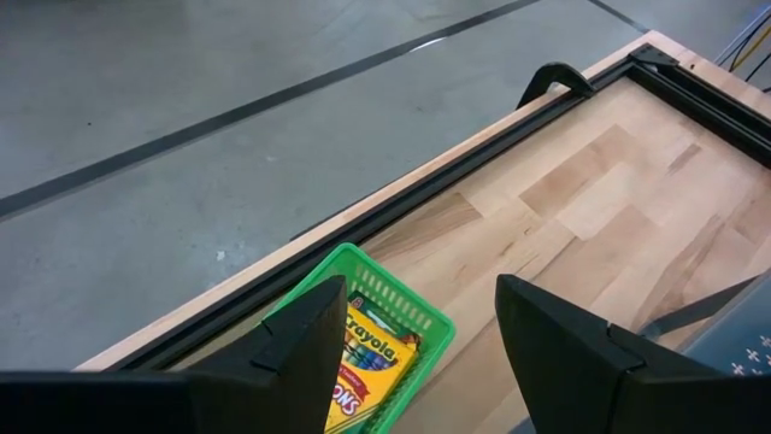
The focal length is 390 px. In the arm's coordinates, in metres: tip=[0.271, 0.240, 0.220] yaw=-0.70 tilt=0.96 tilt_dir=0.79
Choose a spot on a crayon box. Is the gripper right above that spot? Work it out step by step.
Crayon box: pixel (360, 361)
Where the gripper would land: (373, 408)
Gap right in the image ≈ -0.011 m
Gap up in the image ≈ 0.032 m
Image right, in the arm's axes = (cos(yaw), sin(yaw)) = (cos(-0.70), sin(-0.70)) = (0.765, -0.644)
Image up, in the arm's axes = (-sin(yaw), cos(yaw)) = (0.644, 0.765)
Move = gap right · image right + gap up · image up = -0.011 · (0.765, -0.644) + 0.032 · (0.644, 0.765) = (0.012, 0.032) m
Goal = tip + move = (0.271, 0.240) + (0.012, 0.032) = (0.283, 0.272) m
Length of the move = √(0.012² + 0.032²) = 0.034 m
Lined up (within 0.02 m)? 0.034 ≥ 0.02, so no
